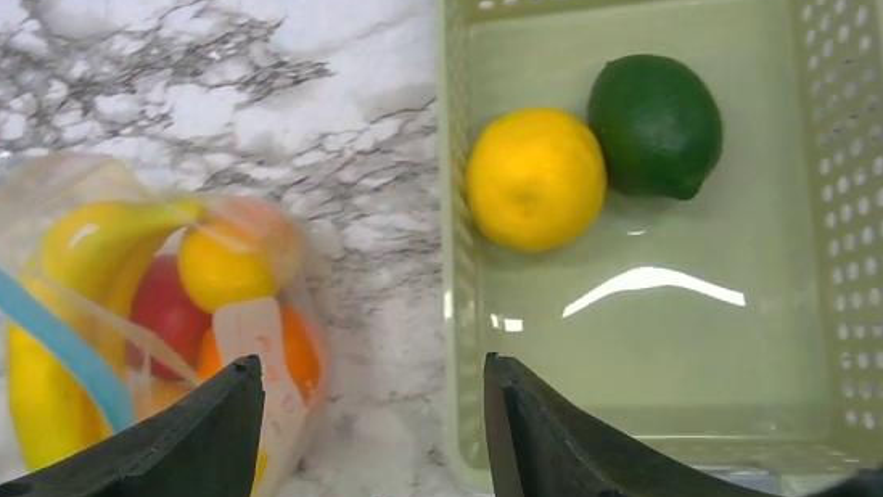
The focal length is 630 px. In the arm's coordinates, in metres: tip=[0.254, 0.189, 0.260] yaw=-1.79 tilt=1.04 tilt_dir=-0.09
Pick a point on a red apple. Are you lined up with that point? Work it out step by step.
Red apple: pixel (164, 311)
Spot straight below the gripper: (469, 384)
Error right in the picture: about -0.169 m
Error up in the picture: about 0.043 m
Picture right, in the arm's axes = (cos(yaw), sin(yaw)) = (cos(-1.79), sin(-1.79)) = (-0.217, -0.976)
Picture up, in the arm's axes = (-sin(yaw), cos(yaw)) = (0.976, -0.217)
Move = error right * picture right + error up * picture up = -0.169 * (-0.217, -0.976) + 0.043 * (0.976, -0.217) = (0.079, 0.156) m
Goal = tip + move = (0.254, 0.189) + (0.079, 0.156) = (0.333, 0.345) m
Length of the move = sqrt(0.079^2 + 0.156^2) = 0.175 m
Lined up (within 0.02 m)? 0.175 >= 0.02, so no
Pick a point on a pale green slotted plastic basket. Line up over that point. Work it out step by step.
Pale green slotted plastic basket: pixel (726, 324)
Spot straight below the gripper: (469, 384)
Error right in the picture: about 0.139 m
Error up in the picture: about 0.032 m
Picture right, in the arm's axes = (cos(yaw), sin(yaw)) = (cos(-1.79), sin(-1.79)) = (-0.217, -0.976)
Picture up, in the arm's axes = (-sin(yaw), cos(yaw)) = (0.976, -0.217)
Move = error right * picture right + error up * picture up = 0.139 * (-0.217, -0.976) + 0.032 * (0.976, -0.217) = (0.001, -0.143) m
Goal = tip + move = (0.254, 0.189) + (0.001, -0.143) = (0.255, 0.046) m
Length of the move = sqrt(0.001^2 + (-0.143)^2) = 0.143 m
Lined up already (within 0.02 m)? 0.143 >= 0.02, so no
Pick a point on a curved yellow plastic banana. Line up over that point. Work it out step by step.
Curved yellow plastic banana: pixel (103, 240)
Spot straight below the gripper: (469, 384)
Error right in the picture: about -0.167 m
Error up in the picture: about 0.071 m
Picture right, in the arm's axes = (cos(yaw), sin(yaw)) = (cos(-1.79), sin(-1.79)) = (-0.217, -0.976)
Picture up, in the arm's axes = (-sin(yaw), cos(yaw)) = (0.976, -0.217)
Move = error right * picture right + error up * picture up = -0.167 * (-0.217, -0.976) + 0.071 * (0.976, -0.217) = (0.106, 0.148) m
Goal = tip + move = (0.254, 0.189) + (0.106, 0.148) = (0.360, 0.337) m
Length of the move = sqrt(0.106^2 + 0.148^2) = 0.182 m
Lined up already (within 0.02 m)? 0.182 >= 0.02, so no
